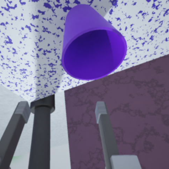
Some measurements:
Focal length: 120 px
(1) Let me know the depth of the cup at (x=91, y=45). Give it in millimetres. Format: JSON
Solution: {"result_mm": 226}
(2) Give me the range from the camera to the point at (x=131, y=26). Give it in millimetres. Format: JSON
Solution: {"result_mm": 249}
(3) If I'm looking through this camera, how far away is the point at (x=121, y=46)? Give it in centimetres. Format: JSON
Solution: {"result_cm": 16.3}
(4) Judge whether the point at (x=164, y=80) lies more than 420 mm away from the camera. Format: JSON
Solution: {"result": true}
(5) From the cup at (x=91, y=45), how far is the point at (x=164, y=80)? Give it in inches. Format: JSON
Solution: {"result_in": 22.8}
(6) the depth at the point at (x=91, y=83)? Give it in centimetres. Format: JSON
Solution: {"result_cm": 77.5}
